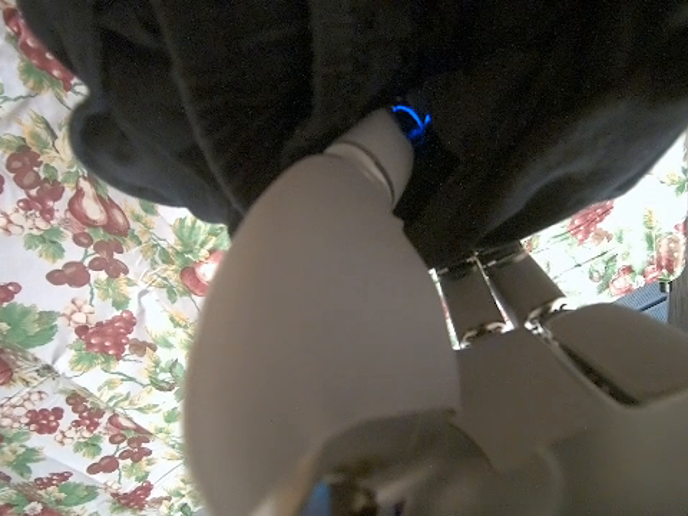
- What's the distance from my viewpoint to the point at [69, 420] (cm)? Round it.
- about 66 centimeters
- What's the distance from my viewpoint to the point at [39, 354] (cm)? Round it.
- about 57 centimeters
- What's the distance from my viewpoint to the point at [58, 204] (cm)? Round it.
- about 52 centimeters
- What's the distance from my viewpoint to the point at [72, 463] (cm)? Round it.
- about 69 centimeters
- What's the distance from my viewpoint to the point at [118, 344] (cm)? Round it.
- about 61 centimeters
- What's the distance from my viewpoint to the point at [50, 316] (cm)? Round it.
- about 57 centimeters
